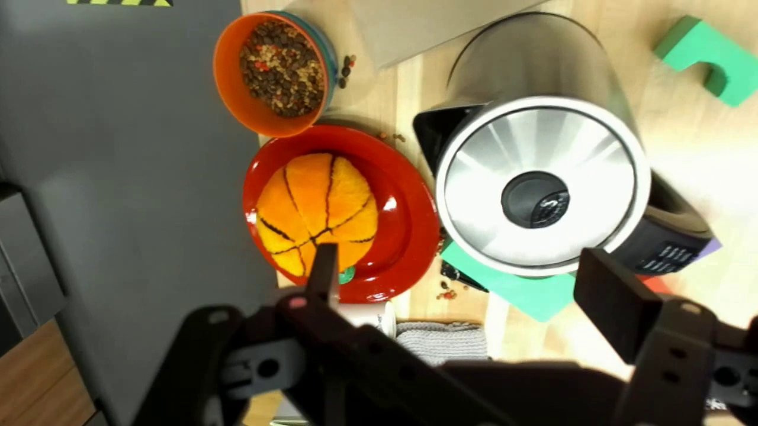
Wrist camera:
Question: How wide must the gripper open to fit around the dark round button at column 535, row 200 (centimeters)? Roughly is fine. Reply in plain English.
Answer: Around 4 cm across.

Question: In this picture, how far from the camera is the dark round button at column 535, row 200 (centimeters)? Roughly is fine. Reply in plain English.
Answer: 25 cm or so.

